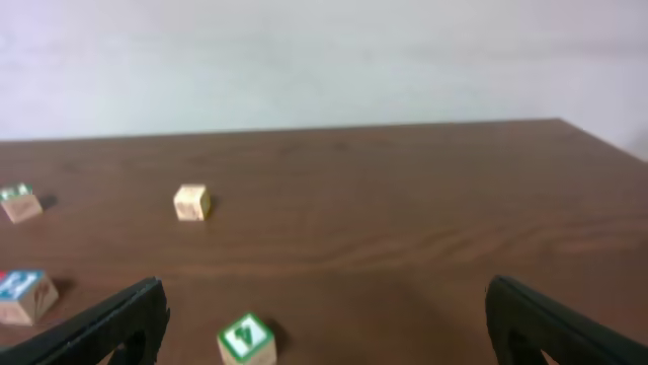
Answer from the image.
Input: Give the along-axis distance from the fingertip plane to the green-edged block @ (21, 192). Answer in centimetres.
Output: approx. 26.2 cm
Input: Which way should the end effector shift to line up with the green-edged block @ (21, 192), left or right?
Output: left
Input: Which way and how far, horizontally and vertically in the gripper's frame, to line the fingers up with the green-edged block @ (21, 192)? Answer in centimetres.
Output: left: 34.8 cm, then down: 9.7 cm
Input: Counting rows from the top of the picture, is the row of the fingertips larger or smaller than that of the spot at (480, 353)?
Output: smaller
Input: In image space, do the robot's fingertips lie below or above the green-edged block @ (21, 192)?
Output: below
